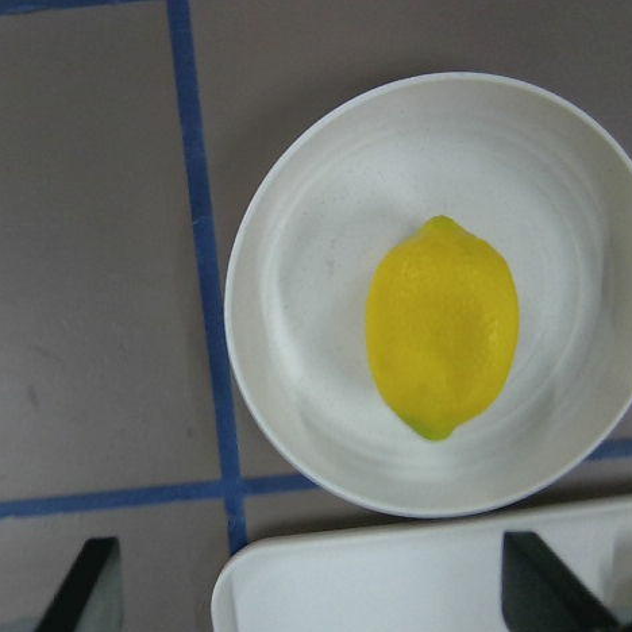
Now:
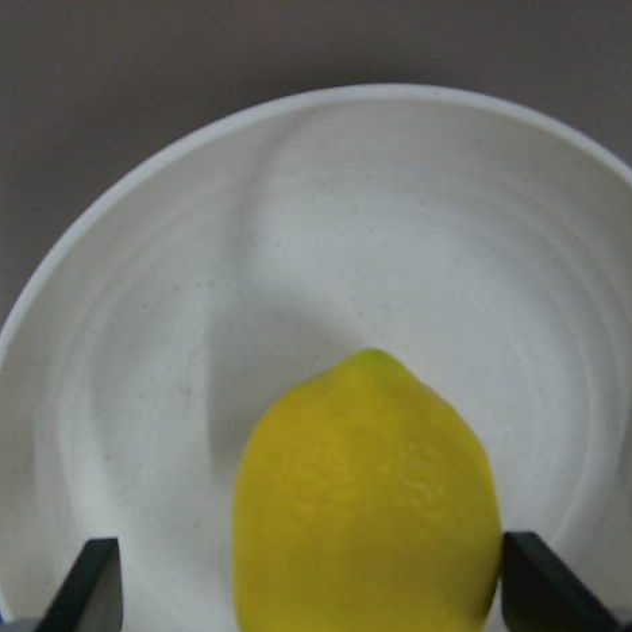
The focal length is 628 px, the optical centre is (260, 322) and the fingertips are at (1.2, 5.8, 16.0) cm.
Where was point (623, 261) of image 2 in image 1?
[583, 162]
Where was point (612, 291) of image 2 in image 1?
[580, 182]
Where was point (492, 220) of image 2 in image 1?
[503, 147]
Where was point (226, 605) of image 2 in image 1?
[359, 401]
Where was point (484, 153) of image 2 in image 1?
[493, 108]
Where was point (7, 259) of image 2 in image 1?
[227, 194]
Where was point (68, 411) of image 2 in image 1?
[265, 278]
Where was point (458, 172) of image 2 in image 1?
[480, 120]
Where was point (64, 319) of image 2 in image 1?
[265, 223]
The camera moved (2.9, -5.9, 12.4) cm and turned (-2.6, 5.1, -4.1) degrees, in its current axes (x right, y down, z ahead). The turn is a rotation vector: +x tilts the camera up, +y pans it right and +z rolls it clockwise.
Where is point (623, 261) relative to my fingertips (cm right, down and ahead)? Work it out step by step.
Match in image 1: (583, 162)
Lens distortion: small
Without the rotation = (583, 162) rotated by (2.6, -5.1, 4.1) degrees = (530, 160)
Shift in y = 160 - 261 = -101 px
Pixels from centre = 160 - 322 = -162 px
Depth = (focal length * move down - pixels from centre * move ahead) / shift = (628 * (-5.9) - (-162) * 12.4) / (-101) = (-3705.2 - (-2008.8)) / (-101) = -1696.4 / (-101) = 16.8 cm
Right of the camera = (x - centre x) * depth / focal length = (623 - 260) * 16.8 / 628 = 9.7 cm
Down from the camera = (y - centre y) * depth / focal length = (261 - 322) * 16.8 / 628 = -1.6 cm
Offset = (right, down, depth) - fingertips = (9.7, -1.6, 16.8) - (1.2, 5.8, 16.0) = (8.5, -7.4, 0.8) cm
Would closing now pinch that exact spot? no
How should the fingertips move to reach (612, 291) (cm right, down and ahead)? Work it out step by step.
Match in image 1: (580, 182)
Lens distortion: small
Without the rotation = (580, 182) rotated by (2.6, -5.1, 4.1) degrees = (525, 179)
Shift in y = 179 - 291 = -112 px
Pixels from centre = 179 - 322 = -143 px
Depth = (focal length * move down - pixels from centre * move ahead) / shift = (628 * (-5.9) - (-143) * 12.4) / (-112) = (-3705.2 - (-1773.2)) / (-112) = -1932 / (-112) = 17.2 cm
Right of the camera = (x - centre x) * depth / focal length = (612 - 260) * 17.2 / 628 = 9.6 cm
Down from the camera = (y - centre y) * depth / focal length = (291 - 322) * 17.2 / 628 = -0.8 cm
Offset = (right, down, depth) - fingertips = (9.6, -0.8, 17.2) - (1.2, 5.8, 16.0) = (8.4, -6.6, 1.2) cm
Would closing now pinch that exact spot? no
